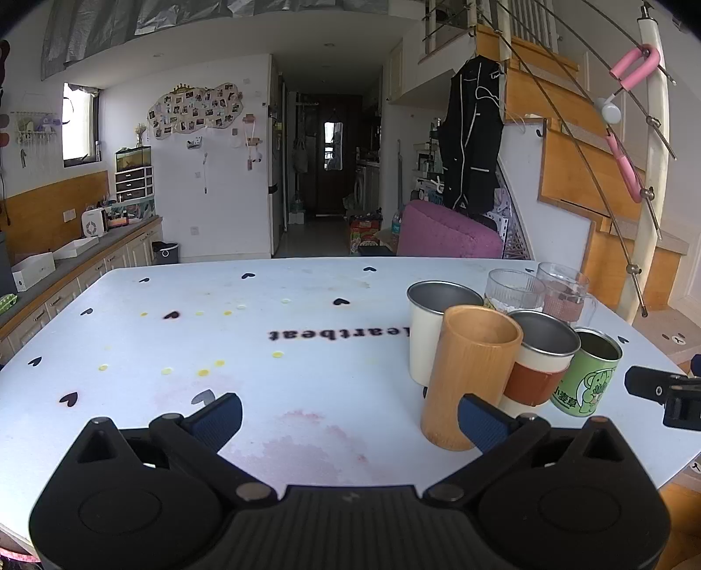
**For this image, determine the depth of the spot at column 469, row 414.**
123 mm

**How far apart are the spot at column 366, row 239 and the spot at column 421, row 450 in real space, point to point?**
2884 mm

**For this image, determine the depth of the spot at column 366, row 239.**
3028 mm

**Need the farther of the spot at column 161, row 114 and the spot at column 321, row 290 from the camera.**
the spot at column 161, row 114

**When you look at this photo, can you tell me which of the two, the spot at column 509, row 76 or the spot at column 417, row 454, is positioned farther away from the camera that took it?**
the spot at column 509, row 76

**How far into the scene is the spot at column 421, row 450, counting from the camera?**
283 mm

